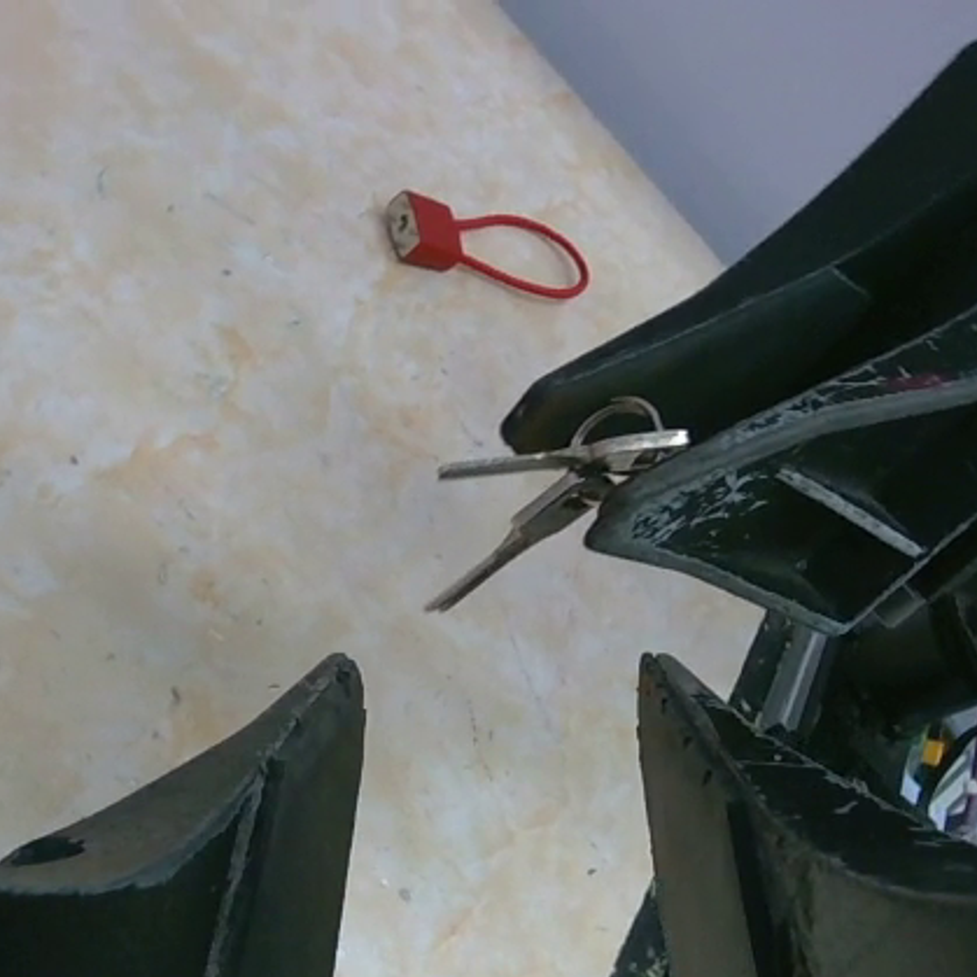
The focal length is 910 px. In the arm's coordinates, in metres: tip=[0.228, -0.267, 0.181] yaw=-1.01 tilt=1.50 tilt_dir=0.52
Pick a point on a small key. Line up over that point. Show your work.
Small key: pixel (570, 495)
Going straight down, the gripper lands at: (195, 904)
Error right in the picture ≈ 0.002 m
Error up in the picture ≈ 0.028 m
Picture right, in the arm's axes = (cos(yaw), sin(yaw)) = (cos(-1.01), sin(-1.01)) = (0.532, -0.847)
Picture up, in the arm's axes = (-sin(yaw), cos(yaw)) = (0.847, 0.532)
Move = error right × picture right + error up × picture up = 0.002 × (0.532, -0.847) + 0.028 × (0.847, 0.532) = (0.025, 0.013) m
Goal = tip + move = (0.228, -0.267) + (0.025, 0.013) = (0.253, -0.254) m
Distance to move = √(0.025² + 0.013²) = 0.028 m
Already lined up (within 0.02 m)? 0.028 ≥ 0.02, so no
